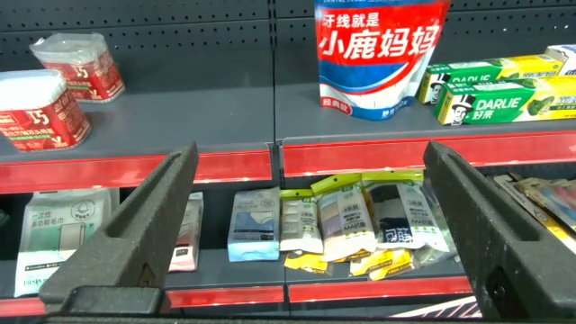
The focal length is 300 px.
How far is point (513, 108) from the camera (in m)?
0.378
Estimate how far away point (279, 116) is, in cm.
41.1
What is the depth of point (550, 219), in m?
0.745
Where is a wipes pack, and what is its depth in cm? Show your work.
Pixel: (253, 234)
Endpoints: (253, 191), (253, 260)
Size in pixels = 260 - 191 = 69 px
True size: about 17.8 cm
Depth = focal length * true size / size in pixels = 300 * 17.8 / 69 = 77.4 cm
